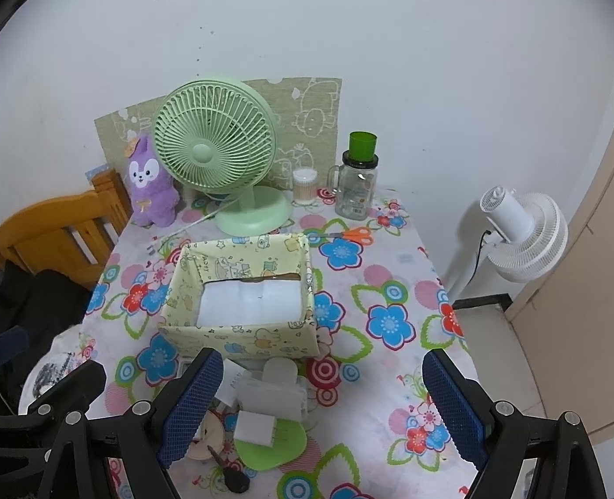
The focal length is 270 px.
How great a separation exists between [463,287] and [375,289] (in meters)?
0.523

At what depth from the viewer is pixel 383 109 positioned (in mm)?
547

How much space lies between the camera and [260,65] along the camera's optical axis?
0.459 metres

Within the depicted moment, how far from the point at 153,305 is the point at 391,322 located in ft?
1.354

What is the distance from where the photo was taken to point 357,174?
19.93 inches

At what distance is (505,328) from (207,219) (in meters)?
1.494

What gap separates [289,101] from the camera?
52.4 cm

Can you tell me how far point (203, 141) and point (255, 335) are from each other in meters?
0.281

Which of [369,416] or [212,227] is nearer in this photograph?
[369,416]

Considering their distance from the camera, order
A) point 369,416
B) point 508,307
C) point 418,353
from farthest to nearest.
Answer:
1. point 508,307
2. point 418,353
3. point 369,416

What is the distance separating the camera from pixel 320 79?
49.4 cm

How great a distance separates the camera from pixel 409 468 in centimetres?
23.7

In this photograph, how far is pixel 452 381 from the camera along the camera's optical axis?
0.077 metres

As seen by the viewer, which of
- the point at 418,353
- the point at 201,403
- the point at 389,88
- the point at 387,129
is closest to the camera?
the point at 201,403

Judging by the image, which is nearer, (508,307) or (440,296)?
(440,296)

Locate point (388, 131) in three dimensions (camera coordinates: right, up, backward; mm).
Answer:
(191, 287, -586)

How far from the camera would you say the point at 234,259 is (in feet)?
1.348

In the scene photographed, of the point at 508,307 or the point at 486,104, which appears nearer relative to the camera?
the point at 486,104

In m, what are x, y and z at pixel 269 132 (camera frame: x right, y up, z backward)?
(-0.057, 0.175, -0.373)

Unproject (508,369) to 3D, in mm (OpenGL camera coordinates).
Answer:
(1010, -576, -969)

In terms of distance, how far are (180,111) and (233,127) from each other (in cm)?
8.7

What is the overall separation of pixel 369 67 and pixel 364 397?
61.5cm

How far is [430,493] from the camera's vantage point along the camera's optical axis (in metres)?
0.206
